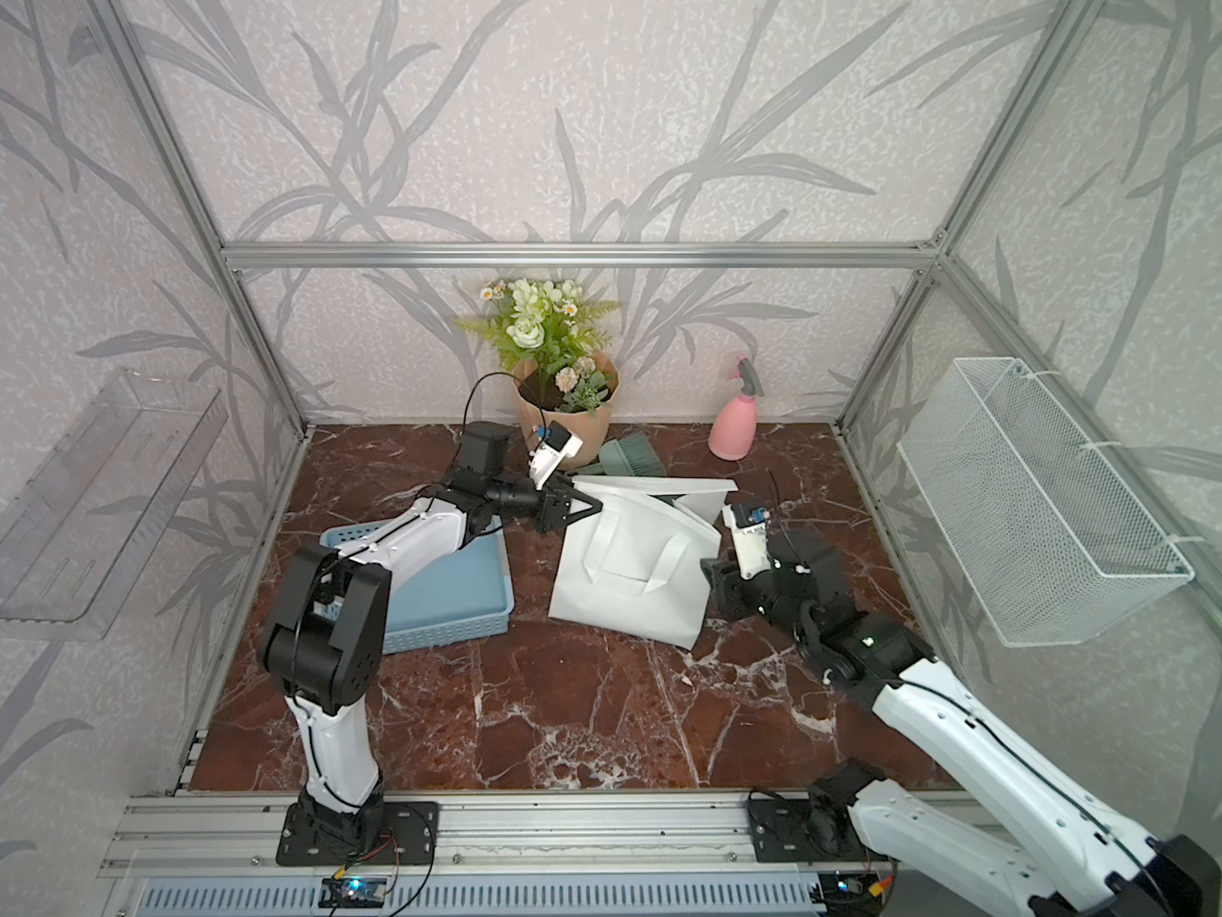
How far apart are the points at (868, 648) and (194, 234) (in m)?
1.079
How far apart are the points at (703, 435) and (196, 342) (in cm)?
95.1
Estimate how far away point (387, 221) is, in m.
0.942
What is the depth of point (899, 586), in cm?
98.7
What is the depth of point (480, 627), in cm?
89.6
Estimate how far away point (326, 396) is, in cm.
122.6
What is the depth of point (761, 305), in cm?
107.0
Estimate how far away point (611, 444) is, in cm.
118.2
